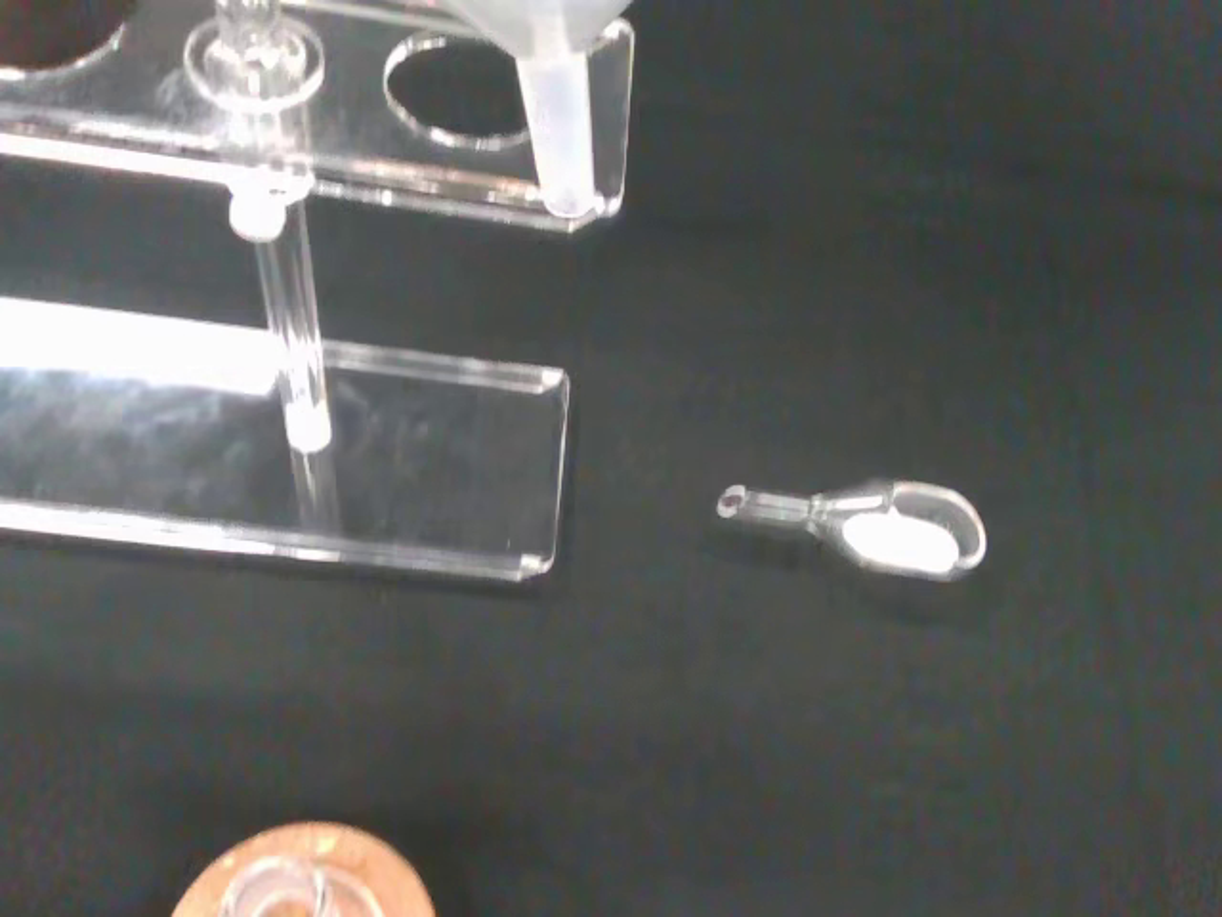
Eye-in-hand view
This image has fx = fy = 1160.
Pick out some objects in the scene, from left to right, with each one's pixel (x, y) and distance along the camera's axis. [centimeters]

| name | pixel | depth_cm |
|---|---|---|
| clear acrylic rack | [117, 426] | 45.1 |
| clear glass tube | [283, 258] | 36.7 |
| round cork stand | [400, 891] | 34.7 |

